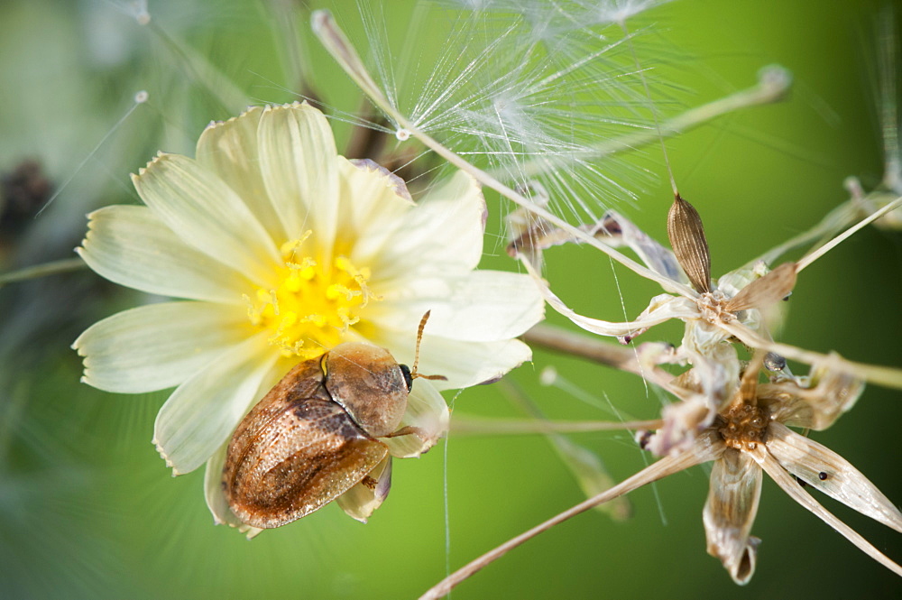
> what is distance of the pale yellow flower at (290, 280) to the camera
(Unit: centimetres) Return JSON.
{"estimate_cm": 3.1}
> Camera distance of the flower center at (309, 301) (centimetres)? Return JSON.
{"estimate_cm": 3.1}
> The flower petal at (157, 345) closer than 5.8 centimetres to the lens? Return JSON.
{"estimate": true}
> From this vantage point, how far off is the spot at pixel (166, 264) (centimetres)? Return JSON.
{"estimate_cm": 2.9}
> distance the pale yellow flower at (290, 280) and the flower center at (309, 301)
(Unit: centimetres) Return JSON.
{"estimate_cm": 0.1}
